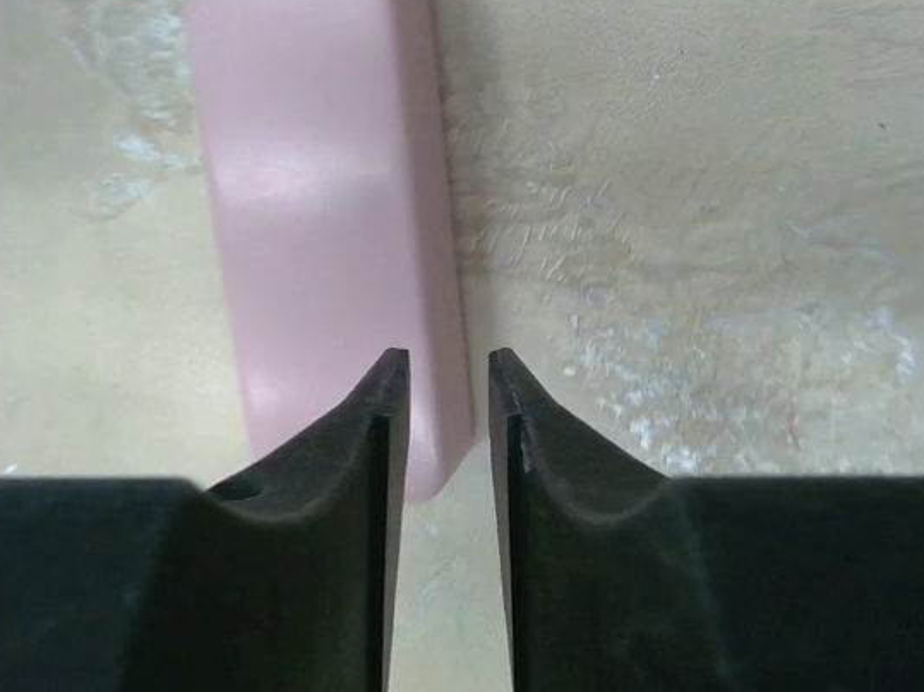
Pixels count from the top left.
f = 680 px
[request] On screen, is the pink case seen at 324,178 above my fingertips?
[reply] Yes
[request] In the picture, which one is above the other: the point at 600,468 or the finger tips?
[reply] The finger tips
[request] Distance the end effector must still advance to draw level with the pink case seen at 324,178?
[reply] About 2.4 inches
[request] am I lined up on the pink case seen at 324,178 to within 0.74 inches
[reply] No
